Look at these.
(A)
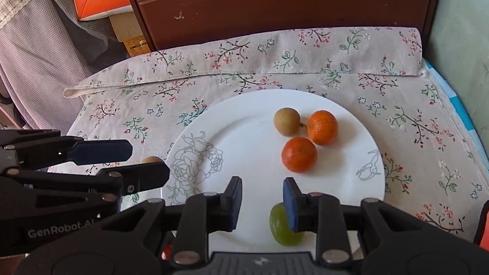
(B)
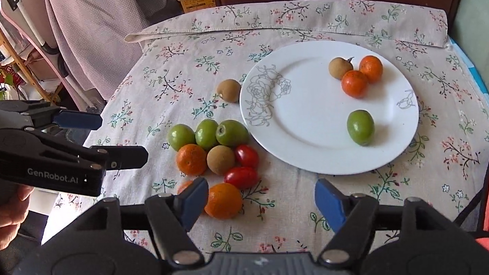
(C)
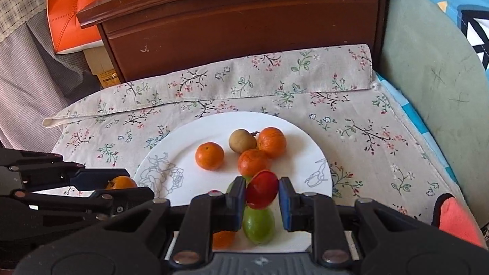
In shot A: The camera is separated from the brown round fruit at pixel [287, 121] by 0.24 m.
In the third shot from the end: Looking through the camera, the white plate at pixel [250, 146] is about 0.25 m away.
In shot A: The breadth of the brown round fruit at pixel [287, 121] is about 0.03 m.
